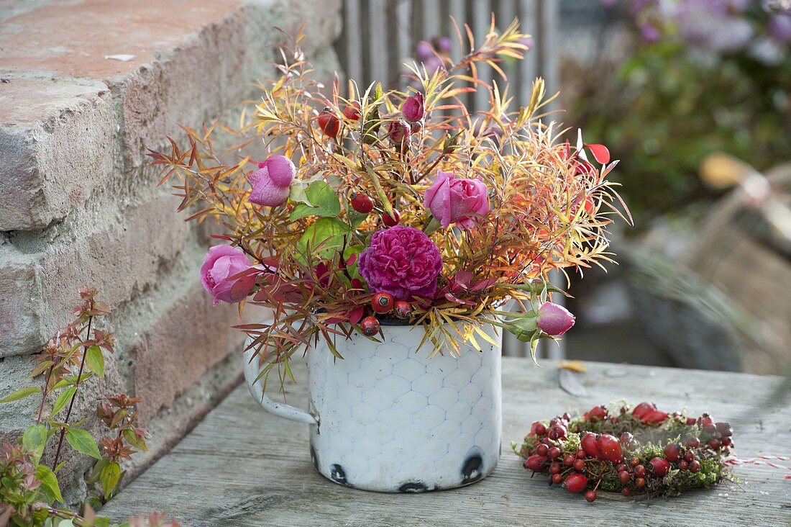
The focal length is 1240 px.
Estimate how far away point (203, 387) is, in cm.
88.4
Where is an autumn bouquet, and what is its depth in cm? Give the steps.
Pixel: (396, 206)
Edges: (183, 206), (618, 199)
Span in pixels = sqrt((618 - 183)^2 + (206 - 199)^2) = 435 px
Physical span ≈ 24.6 cm
Distance from the camera = focal length * physical span / span in pixels = 1240 * 24.6 / 435 = 70.1 cm
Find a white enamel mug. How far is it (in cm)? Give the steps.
Pixel: (398, 413)
Edges: (254, 396), (500, 420)
Span in pixels = sqrt((500 - 254)^2 + (420 - 396)^2) = 247 px
Physical span ≈ 14.6 cm
Distance from the camera = focal length * physical span / span in pixels = 1240 * 14.6 / 247 = 73.3 cm
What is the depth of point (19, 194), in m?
0.66
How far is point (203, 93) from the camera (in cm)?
85.7
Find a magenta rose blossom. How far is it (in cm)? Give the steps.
Pixel: (401, 263)
Edges: (362, 252), (438, 274)
Span in pixels = sqrt((438 - 362)^2 + (274 - 252)^2) = 79 px
Physical span ≈ 4.3 cm
Distance from the camera = focal length * physical span / span in pixels = 1240 * 4.3 / 79 = 67.5 cm
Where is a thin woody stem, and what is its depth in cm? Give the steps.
Pixel: (72, 394)
Edges: (54, 469), (92, 299)
Span in pixels = sqrt((92 - 54)^2 + (469 - 299)^2) = 174 px
Physical span ≈ 9.5 cm
Distance from the camera = focal length * physical span / span in pixels = 1240 * 9.5 / 174 = 67.7 cm
